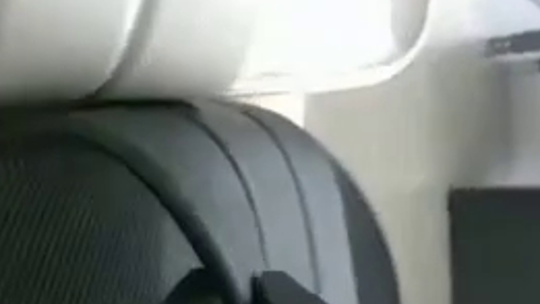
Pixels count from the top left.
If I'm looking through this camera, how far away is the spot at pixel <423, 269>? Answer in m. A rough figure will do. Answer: roughly 2.4 meters
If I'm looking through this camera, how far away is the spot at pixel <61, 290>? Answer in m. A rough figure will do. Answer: roughly 0.1 meters
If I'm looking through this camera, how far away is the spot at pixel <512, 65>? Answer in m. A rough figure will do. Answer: roughly 3.0 meters
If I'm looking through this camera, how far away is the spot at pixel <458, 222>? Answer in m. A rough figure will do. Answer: roughly 2.5 meters
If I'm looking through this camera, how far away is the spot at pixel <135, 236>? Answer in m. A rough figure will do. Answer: roughly 0.1 meters
